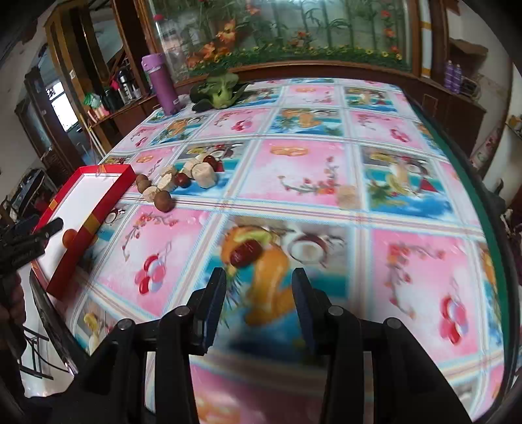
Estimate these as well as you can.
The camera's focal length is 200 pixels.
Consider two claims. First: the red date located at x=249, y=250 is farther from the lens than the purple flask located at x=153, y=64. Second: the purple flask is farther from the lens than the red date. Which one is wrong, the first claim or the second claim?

the first claim

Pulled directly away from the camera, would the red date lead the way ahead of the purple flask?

no

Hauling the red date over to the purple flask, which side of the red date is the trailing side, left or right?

right

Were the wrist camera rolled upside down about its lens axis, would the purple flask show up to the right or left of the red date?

right

